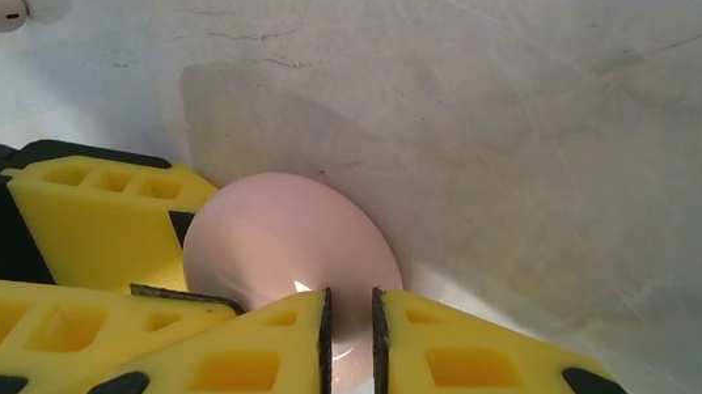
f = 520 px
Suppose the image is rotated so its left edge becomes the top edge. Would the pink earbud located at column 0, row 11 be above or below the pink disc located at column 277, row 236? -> Above.
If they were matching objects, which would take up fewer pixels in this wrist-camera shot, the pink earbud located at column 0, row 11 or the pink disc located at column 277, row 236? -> The pink earbud.
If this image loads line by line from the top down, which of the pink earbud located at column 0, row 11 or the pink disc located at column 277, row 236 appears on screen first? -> The pink earbud.
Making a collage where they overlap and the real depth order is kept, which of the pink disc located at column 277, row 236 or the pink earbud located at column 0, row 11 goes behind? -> The pink earbud.
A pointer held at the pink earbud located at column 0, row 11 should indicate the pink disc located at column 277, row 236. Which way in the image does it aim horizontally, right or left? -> Right.
